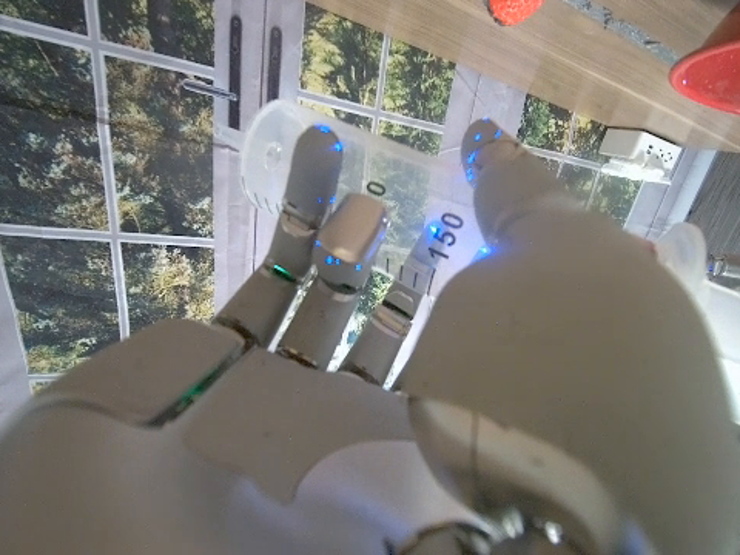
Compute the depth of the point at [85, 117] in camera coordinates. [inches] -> About 15.4 in.
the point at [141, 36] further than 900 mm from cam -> No
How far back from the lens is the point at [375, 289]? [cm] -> I'd say 60.5 cm.
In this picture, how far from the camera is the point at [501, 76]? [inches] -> It's 20.3 in away.
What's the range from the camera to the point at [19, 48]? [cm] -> About 35.5 cm.
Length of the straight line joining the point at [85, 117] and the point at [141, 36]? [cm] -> About 10.3 cm.
